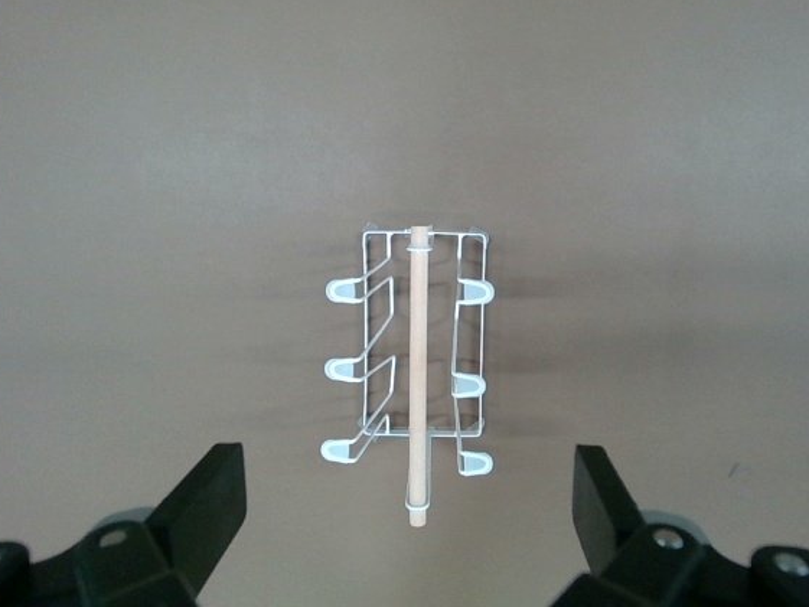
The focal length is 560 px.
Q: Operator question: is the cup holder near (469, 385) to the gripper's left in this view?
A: no
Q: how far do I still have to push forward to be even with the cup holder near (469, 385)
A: 297 millimeters
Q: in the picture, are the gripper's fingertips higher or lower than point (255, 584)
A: higher
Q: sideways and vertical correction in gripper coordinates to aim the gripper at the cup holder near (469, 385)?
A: right 31 millimeters, down 63 millimeters
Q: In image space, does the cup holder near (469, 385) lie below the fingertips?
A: no
